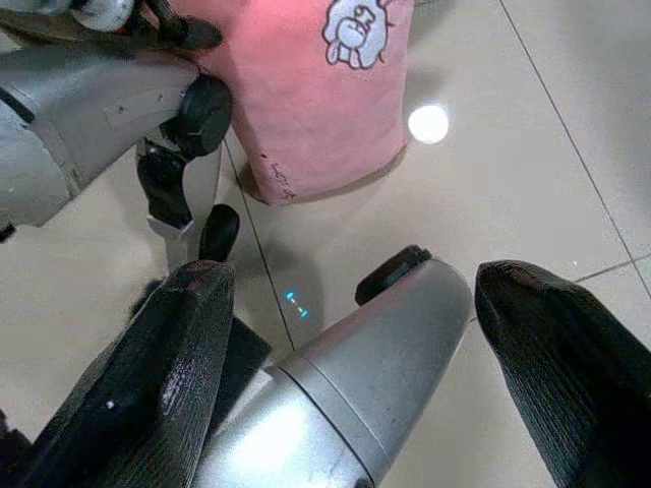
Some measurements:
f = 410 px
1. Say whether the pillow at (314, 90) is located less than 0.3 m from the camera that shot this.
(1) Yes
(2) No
2
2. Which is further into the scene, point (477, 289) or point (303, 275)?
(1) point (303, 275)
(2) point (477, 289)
1
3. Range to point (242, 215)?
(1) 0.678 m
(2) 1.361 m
1
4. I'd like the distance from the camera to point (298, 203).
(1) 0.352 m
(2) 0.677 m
2
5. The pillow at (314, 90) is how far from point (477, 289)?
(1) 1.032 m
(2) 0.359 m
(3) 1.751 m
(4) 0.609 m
2
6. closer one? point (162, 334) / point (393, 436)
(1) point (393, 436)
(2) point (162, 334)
2
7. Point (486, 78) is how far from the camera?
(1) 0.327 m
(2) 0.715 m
2
